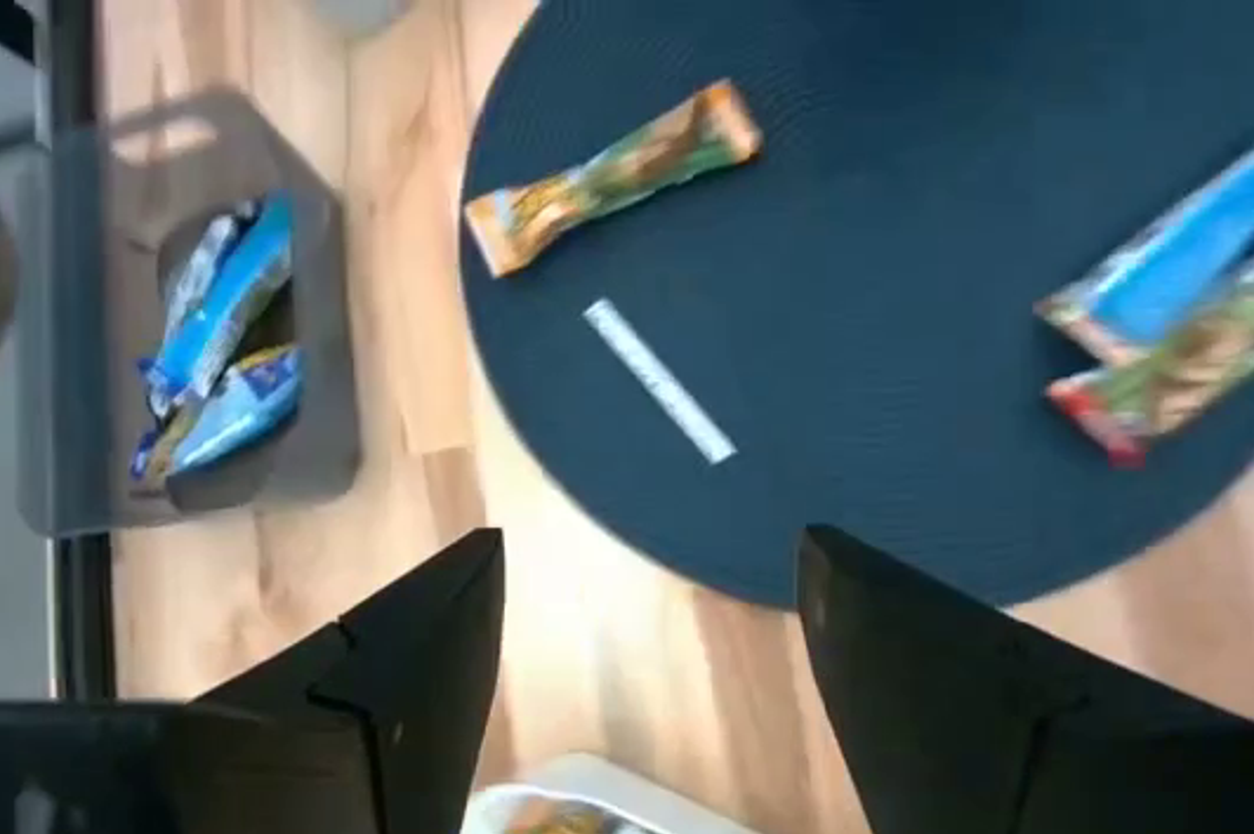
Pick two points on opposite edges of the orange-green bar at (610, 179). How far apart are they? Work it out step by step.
Real span ≈ 14.2 cm
Edge pixels: (479, 243), (748, 113)
Span in the image = √((748 - 479)² + (243 - 113)²) = 299 px
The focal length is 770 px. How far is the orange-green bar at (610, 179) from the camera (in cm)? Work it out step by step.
Distance from the camera = focal length · real span / span in the image = 770 · 14.2 / 299 = 36.6 cm
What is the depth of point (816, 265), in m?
0.349
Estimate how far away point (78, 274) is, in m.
0.407
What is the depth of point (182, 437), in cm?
38.6
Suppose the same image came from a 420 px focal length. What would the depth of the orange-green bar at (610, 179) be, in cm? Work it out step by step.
Distance from the camera = focal length · real span / span in the image = 420 · 14.2 / 299 = 19.9 cm
